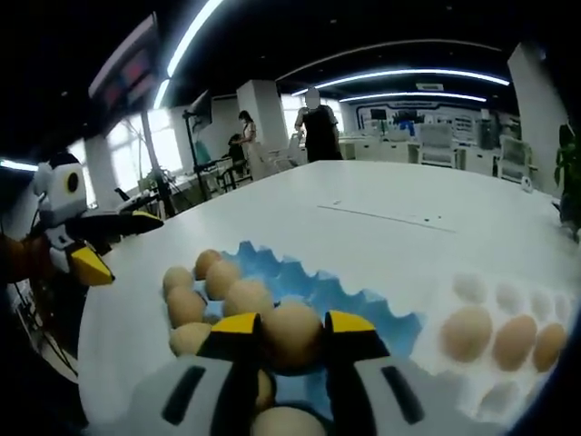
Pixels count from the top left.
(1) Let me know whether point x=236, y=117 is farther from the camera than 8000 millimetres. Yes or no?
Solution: No.
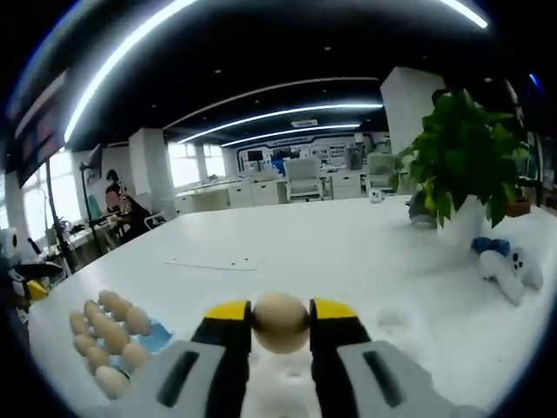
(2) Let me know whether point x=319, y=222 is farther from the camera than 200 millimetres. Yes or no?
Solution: Yes.
